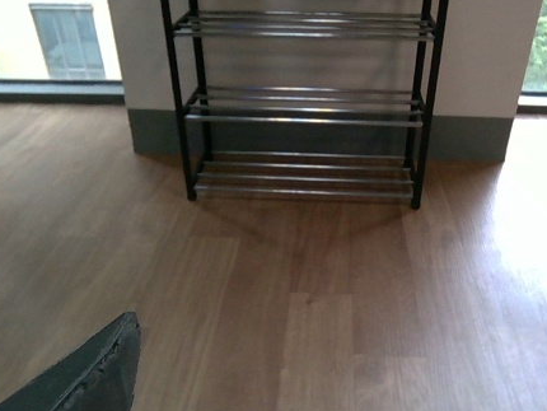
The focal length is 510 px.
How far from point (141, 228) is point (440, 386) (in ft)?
2.119

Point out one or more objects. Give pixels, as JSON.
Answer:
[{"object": "whole rack", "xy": [303, 60]}]

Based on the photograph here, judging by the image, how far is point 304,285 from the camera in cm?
87.3

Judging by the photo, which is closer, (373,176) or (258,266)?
(258,266)

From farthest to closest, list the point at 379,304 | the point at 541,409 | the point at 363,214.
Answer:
the point at 363,214 > the point at 379,304 > the point at 541,409

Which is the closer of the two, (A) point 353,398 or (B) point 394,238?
(A) point 353,398

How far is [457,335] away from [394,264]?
0.626 feet

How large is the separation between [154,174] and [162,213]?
0.600 feet

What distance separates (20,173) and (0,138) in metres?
0.266

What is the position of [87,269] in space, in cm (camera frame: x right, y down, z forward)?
(-33.3, 11.5, 93.1)

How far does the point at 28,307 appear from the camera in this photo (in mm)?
851

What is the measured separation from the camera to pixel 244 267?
920 millimetres

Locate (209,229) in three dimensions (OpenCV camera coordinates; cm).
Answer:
(-12.7, 4.9, 103.0)

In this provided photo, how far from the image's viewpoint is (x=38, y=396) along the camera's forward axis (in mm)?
74

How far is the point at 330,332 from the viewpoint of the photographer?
0.776m

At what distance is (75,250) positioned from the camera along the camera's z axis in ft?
3.223

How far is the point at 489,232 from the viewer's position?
0.987 m

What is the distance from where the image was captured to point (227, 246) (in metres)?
0.980
